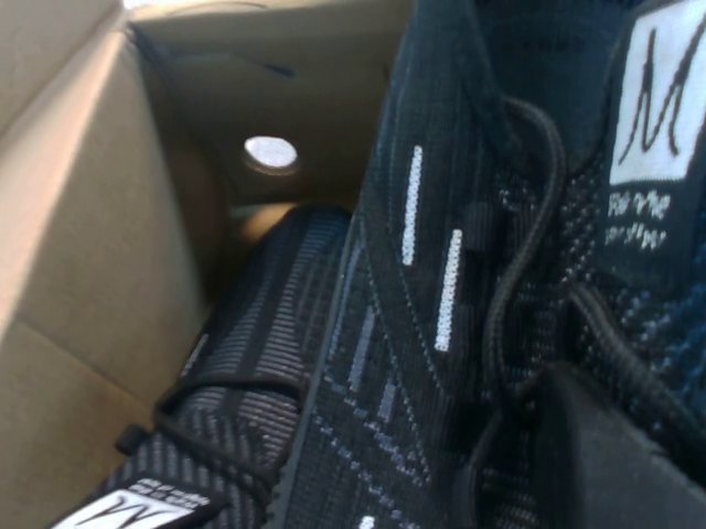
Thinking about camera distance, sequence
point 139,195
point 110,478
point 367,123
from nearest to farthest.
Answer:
point 110,478
point 139,195
point 367,123

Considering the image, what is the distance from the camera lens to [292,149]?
32.5 centimetres

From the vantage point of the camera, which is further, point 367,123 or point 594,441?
point 367,123

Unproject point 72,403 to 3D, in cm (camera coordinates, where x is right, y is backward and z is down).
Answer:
(-9.5, -23.1, 4.3)

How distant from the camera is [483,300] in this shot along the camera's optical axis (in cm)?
13.3

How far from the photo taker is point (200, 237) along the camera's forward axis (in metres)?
0.32

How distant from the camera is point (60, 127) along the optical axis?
0.833 feet

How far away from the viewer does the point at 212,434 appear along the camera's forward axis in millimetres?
223

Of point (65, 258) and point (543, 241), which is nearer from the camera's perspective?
point (543, 241)

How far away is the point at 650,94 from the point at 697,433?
0.05 metres

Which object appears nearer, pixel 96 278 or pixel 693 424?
pixel 693 424

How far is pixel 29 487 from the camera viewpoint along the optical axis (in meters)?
0.21

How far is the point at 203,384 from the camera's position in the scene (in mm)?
243

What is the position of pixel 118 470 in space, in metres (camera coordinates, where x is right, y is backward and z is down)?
(-0.072, -0.212, 0.060)

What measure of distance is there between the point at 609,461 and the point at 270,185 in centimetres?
28.8

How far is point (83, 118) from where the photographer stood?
244mm

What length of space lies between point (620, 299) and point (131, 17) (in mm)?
230

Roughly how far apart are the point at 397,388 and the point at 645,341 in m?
0.05

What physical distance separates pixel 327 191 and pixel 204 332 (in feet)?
0.36

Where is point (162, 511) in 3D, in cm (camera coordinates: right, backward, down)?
(-5.0, -18.2, 6.3)

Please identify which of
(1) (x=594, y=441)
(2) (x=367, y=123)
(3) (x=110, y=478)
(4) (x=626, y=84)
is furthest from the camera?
(2) (x=367, y=123)

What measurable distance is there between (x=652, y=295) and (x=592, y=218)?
2.2 centimetres

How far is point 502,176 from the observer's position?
0.460 feet
